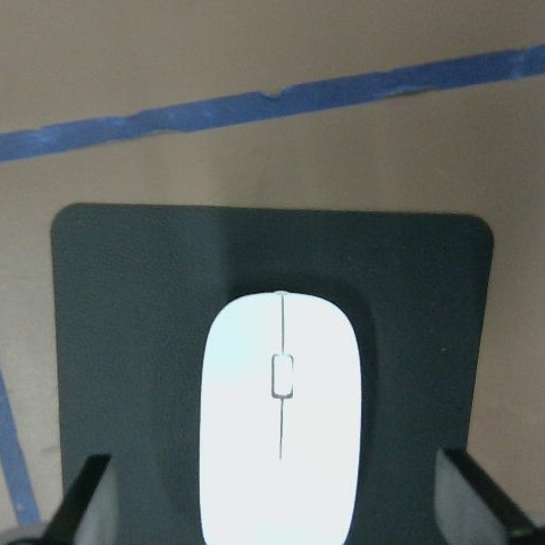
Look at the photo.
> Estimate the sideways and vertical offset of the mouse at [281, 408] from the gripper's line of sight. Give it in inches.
0.2 in right and 0.2 in up, then it's aligned.
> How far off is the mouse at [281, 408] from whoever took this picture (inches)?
That's 7.6 in.
